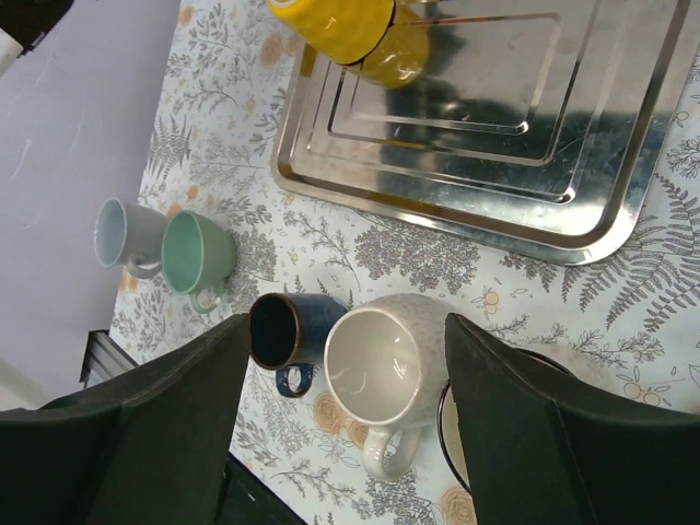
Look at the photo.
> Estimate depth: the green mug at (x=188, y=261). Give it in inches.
20.1 inches
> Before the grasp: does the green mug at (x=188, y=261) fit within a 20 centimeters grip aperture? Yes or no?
yes
